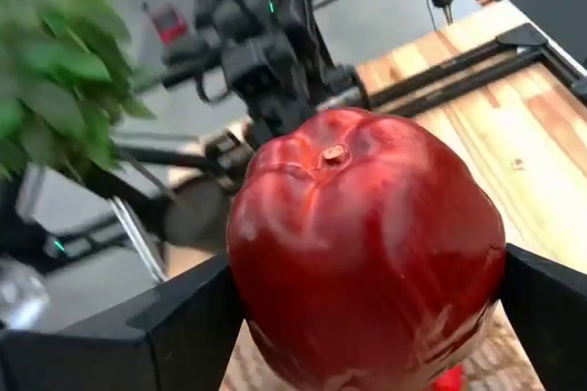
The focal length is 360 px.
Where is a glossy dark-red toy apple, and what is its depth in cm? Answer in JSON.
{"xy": [366, 251], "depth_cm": 7.3}
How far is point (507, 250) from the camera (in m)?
0.10
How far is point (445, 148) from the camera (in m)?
0.09
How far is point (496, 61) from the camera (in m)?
0.59
